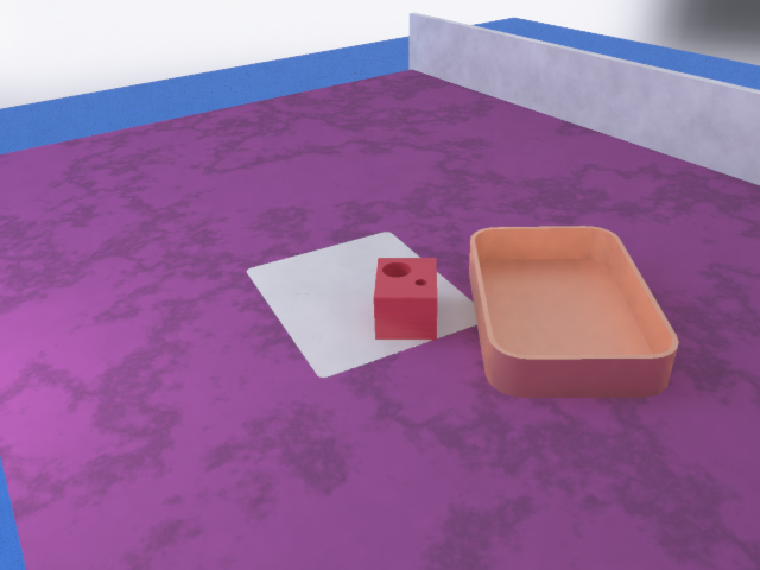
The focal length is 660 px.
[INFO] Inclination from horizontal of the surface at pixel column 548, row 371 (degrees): 90
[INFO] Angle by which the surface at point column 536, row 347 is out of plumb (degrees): 90
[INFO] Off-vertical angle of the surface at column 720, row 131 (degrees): 0
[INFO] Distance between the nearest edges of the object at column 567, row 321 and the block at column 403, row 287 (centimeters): 4.8
